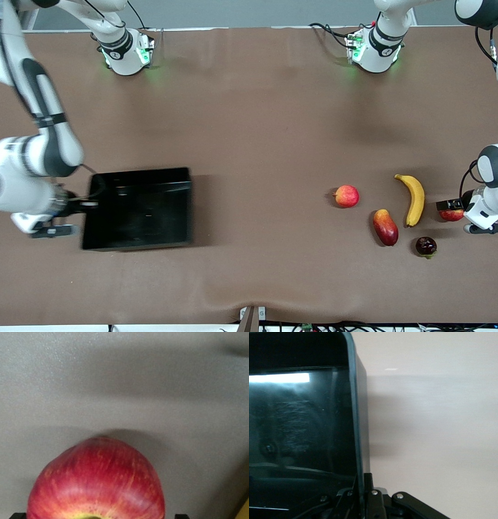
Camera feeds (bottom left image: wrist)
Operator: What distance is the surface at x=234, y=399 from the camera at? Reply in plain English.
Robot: Around 16.4 cm.
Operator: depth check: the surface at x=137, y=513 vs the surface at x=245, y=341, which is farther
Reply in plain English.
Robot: The surface at x=245, y=341, it's more distant.
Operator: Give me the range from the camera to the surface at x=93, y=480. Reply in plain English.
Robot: The surface at x=93, y=480 sits about 11.5 cm away.
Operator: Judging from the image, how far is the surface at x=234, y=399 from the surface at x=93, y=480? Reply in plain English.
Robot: Roughly 10.5 cm.
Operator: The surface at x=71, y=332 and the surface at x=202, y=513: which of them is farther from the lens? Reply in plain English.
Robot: The surface at x=202, y=513 lies farther out.
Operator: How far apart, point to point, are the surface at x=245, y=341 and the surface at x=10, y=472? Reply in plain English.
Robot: I get 17.6 cm.
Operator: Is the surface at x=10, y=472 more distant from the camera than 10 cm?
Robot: yes
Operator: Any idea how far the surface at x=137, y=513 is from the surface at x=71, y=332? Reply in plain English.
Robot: Approximately 11.2 cm.
